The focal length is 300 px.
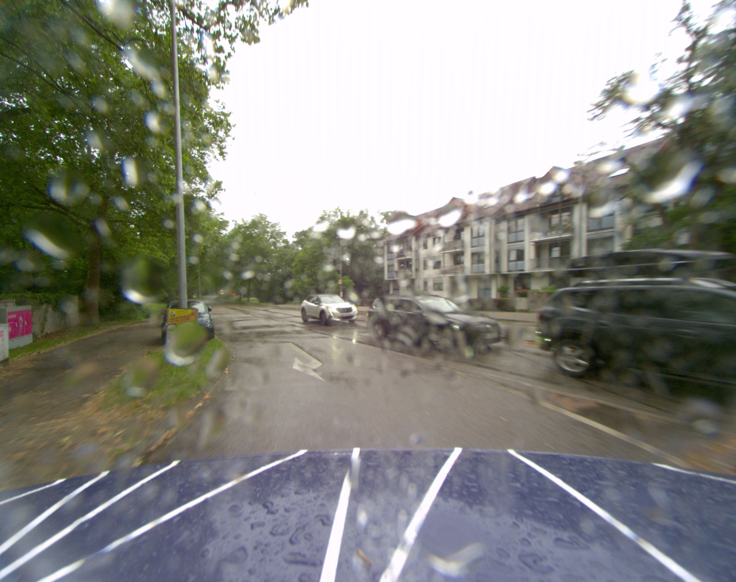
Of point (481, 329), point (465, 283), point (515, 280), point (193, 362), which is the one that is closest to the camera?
point (193, 362)

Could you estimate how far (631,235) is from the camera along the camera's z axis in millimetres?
21583

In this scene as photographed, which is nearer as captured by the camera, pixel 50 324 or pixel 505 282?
pixel 50 324

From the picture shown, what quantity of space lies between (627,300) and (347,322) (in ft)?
36.6

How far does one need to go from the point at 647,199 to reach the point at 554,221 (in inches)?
488

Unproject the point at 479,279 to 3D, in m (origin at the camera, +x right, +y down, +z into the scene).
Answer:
(11.82, -1.13, 32.62)

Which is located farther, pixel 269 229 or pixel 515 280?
pixel 269 229

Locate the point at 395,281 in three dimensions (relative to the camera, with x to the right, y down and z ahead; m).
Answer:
(4.00, -1.35, 45.55)

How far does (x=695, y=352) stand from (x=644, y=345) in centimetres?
49

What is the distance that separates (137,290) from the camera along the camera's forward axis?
25.6m

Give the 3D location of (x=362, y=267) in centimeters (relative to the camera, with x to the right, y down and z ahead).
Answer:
(-106, -384, 5016)

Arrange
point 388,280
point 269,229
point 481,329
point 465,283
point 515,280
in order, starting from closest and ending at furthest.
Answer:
point 481,329
point 515,280
point 465,283
point 388,280
point 269,229

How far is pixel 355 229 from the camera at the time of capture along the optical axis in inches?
1949

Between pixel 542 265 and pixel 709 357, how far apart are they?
87.0 feet

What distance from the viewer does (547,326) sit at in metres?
5.65

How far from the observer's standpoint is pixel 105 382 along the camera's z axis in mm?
5875

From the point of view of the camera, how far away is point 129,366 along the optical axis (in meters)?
7.39

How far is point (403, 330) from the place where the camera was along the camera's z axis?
888 cm

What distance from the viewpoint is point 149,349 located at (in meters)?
10.1

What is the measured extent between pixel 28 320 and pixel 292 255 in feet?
157

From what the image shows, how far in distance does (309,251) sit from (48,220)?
30043 mm

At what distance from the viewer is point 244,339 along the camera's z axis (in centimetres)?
1184

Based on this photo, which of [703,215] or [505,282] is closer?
[703,215]
